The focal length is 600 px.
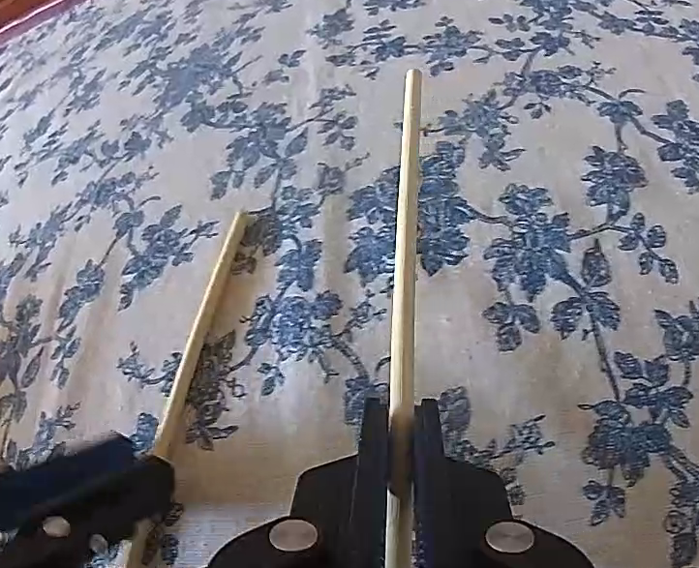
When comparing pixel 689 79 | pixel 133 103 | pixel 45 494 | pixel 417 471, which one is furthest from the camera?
pixel 133 103

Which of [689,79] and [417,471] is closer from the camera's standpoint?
[417,471]

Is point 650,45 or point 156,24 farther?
point 156,24

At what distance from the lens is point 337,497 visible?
0.09 meters

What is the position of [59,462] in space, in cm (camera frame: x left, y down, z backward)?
(9.1, 5.5, -16.4)

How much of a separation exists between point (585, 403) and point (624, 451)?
0.061 ft

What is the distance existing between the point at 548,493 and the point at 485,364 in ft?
0.15

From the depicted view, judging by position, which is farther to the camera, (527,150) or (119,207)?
(119,207)

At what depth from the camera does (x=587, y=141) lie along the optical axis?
0.22 metres

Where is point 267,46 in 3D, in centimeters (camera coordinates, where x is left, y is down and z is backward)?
(5.3, -14.8, -35.2)

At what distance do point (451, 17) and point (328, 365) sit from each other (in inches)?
8.81

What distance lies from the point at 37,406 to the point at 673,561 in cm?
23.5

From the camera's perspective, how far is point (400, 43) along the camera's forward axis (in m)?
0.31

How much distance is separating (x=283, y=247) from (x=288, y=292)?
0.03 m

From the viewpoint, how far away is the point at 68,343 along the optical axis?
23.8 cm

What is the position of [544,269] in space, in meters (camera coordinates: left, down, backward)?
(-0.065, -0.005, -0.191)

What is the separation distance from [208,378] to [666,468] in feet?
0.49

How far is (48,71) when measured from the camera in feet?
1.56

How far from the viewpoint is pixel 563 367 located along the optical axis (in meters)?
0.17

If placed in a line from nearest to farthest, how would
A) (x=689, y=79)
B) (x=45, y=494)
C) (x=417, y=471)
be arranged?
(x=417, y=471) → (x=45, y=494) → (x=689, y=79)

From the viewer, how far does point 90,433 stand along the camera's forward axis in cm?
20.5

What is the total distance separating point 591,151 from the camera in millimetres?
218

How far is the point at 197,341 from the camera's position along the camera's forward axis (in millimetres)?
216
